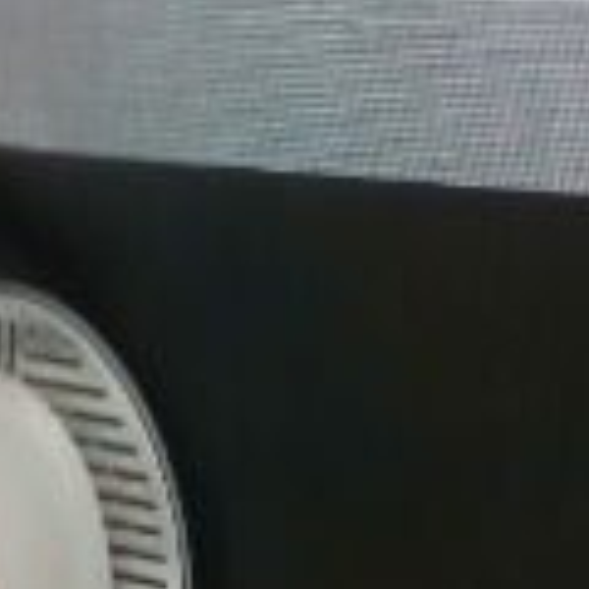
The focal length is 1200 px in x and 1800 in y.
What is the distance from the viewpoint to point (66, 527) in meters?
0.38

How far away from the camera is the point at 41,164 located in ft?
1.43

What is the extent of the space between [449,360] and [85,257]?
0.430 ft

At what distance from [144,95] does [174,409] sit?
0.07 metres

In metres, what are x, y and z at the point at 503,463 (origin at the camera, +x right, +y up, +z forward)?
(0.070, -0.038, 0.401)

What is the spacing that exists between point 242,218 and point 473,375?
8.8cm

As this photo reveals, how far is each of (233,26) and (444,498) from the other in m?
0.13

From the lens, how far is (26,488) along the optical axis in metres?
0.36

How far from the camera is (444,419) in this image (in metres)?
0.41

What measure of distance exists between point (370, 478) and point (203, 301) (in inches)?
2.82

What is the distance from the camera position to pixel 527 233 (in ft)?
1.32

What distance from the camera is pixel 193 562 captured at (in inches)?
16.52

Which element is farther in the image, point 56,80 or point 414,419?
point 56,80

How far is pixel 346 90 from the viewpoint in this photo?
0.42 m

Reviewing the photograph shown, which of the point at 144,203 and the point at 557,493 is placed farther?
the point at 144,203

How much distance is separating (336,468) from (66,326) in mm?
97

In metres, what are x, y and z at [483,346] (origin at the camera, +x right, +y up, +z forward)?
(0.063, -0.012, 0.404)

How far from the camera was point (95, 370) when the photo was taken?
1.330 ft

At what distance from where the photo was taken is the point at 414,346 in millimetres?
408

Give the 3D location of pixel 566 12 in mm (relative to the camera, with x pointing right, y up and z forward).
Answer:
(90, 62, 402)
